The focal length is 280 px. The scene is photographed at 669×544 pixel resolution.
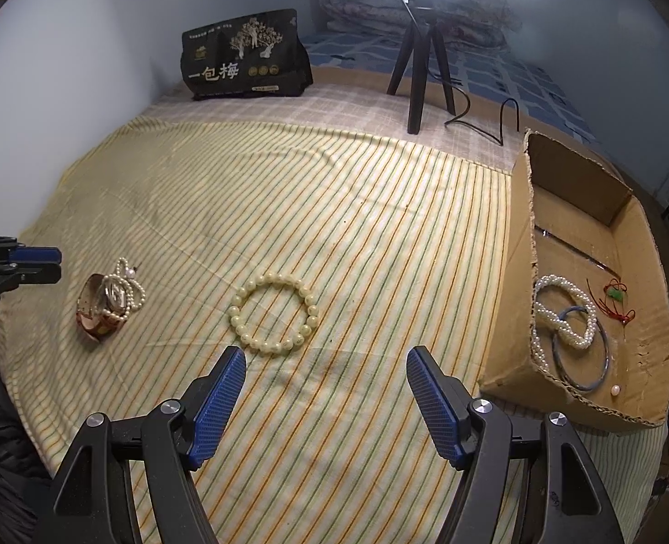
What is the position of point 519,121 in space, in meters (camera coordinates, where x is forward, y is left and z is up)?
(0.357, -0.321, 0.259)

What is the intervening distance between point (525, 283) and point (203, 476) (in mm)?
225

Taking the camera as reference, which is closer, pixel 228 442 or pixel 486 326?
pixel 228 442

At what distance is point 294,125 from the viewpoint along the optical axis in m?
0.314

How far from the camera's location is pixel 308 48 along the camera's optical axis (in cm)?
64.1

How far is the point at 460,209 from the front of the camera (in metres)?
0.234

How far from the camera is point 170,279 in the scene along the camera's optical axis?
0.206 metres

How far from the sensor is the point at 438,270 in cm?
20.0

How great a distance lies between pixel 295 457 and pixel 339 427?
1.26 inches

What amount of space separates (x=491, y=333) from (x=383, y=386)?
0.085 meters

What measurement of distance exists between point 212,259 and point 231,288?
3.5 centimetres

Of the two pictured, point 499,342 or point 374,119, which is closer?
point 499,342

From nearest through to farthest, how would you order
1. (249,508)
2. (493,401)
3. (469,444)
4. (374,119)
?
(469,444)
(249,508)
(493,401)
(374,119)

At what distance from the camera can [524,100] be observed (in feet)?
1.531

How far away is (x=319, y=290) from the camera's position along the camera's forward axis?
19.5cm

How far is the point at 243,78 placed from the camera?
0.368 metres

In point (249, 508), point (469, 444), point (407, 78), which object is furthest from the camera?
point (407, 78)

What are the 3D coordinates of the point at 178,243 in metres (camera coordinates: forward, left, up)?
(0.226, 0.140, 0.026)

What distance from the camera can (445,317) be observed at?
181mm

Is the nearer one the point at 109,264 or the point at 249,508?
the point at 249,508

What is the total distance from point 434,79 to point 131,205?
0.603m

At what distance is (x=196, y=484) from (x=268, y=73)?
504mm

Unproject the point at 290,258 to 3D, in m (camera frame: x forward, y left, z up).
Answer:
(0.211, 0.033, 0.011)
